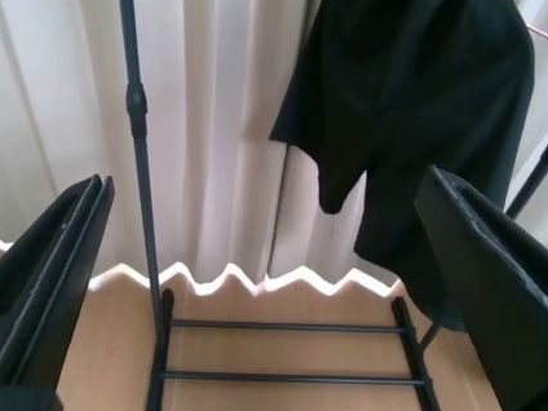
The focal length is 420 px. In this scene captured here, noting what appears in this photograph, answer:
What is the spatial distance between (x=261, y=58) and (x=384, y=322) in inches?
37.70

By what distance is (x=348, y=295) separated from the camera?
1.52 m

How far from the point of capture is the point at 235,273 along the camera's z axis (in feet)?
4.90

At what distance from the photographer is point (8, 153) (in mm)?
1159

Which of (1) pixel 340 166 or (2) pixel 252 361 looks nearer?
(1) pixel 340 166

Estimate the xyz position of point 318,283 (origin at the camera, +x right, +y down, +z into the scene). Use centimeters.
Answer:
(15.7, 28.0, 152.9)

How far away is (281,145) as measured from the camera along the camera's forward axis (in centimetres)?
111.8

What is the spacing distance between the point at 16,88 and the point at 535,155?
4.499 feet

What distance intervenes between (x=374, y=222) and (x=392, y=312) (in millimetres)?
819

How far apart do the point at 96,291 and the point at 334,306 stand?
2.688 ft

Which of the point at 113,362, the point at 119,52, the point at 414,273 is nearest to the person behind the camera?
the point at 414,273

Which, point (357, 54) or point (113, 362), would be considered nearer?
point (357, 54)

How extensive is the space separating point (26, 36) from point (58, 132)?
256 mm

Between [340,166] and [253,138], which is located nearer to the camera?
[340,166]

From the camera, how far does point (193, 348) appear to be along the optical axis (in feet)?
4.20

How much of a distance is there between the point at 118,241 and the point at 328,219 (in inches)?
27.41

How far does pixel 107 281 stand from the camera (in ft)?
4.71

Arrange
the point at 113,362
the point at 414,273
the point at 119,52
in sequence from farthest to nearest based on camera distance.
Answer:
the point at 113,362 > the point at 119,52 > the point at 414,273

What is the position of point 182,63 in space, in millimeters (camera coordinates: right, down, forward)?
(-211, -329, 966)

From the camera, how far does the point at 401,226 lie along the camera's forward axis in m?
0.72

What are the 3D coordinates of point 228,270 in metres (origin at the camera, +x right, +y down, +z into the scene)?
(-0.163, 0.233, 1.492)

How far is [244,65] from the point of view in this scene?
3.216ft

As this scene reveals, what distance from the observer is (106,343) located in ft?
4.18
